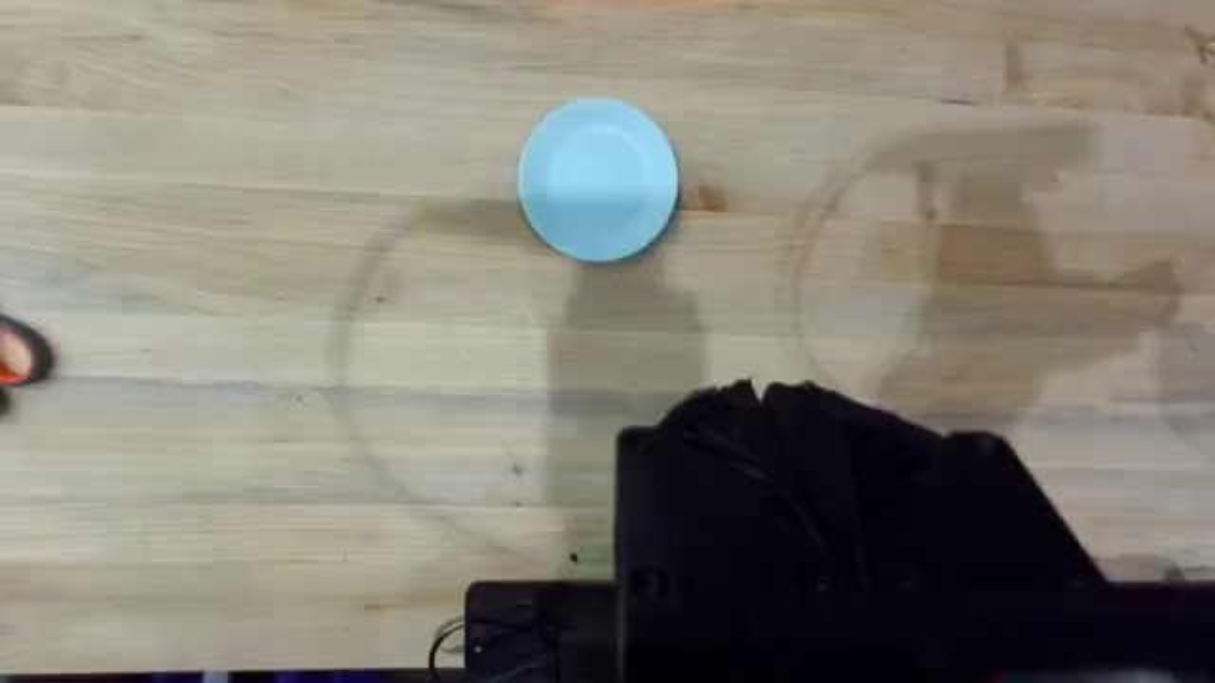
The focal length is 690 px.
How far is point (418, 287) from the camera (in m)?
0.50
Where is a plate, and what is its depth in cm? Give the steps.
Position in the image: (597, 160)
Endpoints: (598, 99), (598, 260)
Size in the image = 260 - 99 = 161 px
Physical size: about 11.3 cm
Depth = focal length * physical size / size in the image = 690 * 11.3 / 161 = 48.4 cm
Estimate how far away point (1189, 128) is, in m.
0.54
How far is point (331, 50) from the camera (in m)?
0.48
